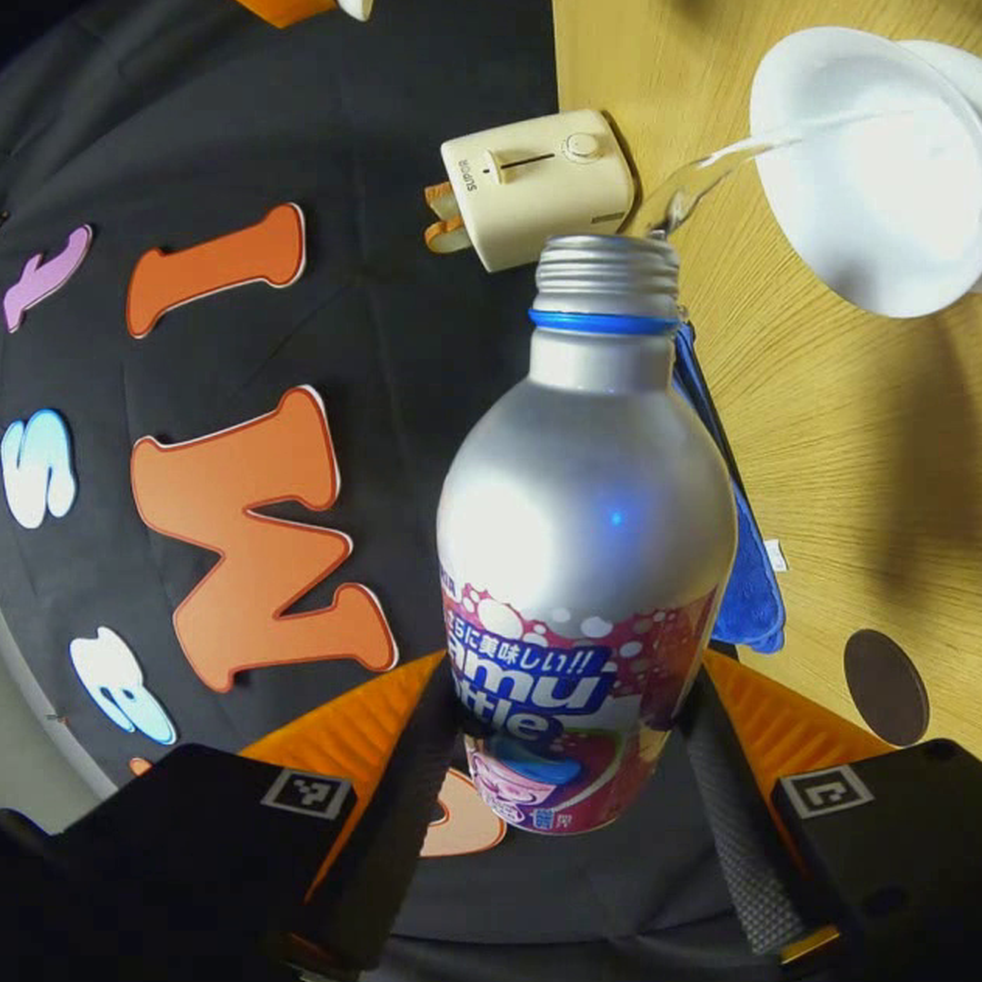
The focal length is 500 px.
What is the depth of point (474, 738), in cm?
11.0
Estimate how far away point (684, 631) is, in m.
0.090
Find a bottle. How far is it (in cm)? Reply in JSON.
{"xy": [589, 518], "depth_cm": 8.0}
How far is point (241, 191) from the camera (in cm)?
43.4
